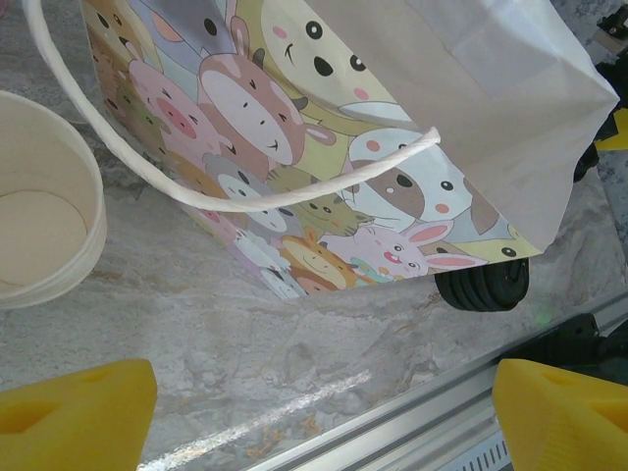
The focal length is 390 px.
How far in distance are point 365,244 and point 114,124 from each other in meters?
0.27

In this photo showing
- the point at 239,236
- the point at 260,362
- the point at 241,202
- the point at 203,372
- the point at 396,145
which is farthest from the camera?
the point at 260,362

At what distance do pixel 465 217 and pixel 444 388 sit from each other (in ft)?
1.17

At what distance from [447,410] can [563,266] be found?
0.975 ft

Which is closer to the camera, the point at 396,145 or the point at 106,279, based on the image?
the point at 396,145

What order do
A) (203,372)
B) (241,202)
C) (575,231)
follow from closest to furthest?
(241,202) < (203,372) < (575,231)

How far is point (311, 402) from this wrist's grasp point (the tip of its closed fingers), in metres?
0.31

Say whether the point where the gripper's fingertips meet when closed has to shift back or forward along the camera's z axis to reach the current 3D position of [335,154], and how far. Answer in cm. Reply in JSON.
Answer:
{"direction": "forward", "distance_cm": 6.1}

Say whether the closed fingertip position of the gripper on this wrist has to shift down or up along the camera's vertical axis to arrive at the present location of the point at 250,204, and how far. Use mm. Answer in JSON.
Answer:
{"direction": "up", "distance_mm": 44}

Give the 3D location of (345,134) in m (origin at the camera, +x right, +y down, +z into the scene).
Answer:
(0.010, -0.038, 0.143)

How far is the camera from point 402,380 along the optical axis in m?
0.42

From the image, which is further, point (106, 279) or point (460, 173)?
point (106, 279)

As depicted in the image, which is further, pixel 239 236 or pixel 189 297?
pixel 189 297

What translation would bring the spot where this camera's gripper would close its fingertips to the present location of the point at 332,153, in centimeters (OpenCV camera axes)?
(0.4, -6.8, 6.2)

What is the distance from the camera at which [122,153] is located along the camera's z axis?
0.09 meters

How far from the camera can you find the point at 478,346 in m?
0.47

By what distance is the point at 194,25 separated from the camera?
0.14m

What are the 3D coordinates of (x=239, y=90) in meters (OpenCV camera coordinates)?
(-0.032, -0.058, 0.154)

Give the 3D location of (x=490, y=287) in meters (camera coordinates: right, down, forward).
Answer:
(0.183, 0.054, 0.409)

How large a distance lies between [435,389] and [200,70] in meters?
0.41

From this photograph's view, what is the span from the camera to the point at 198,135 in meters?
0.20

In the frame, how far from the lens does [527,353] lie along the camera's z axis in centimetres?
49.5

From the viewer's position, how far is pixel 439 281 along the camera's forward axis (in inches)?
17.94

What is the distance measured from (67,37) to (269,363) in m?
0.34

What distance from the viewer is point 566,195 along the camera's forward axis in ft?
0.52

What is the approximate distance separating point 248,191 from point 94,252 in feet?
0.28

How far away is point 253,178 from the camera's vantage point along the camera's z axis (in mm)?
205
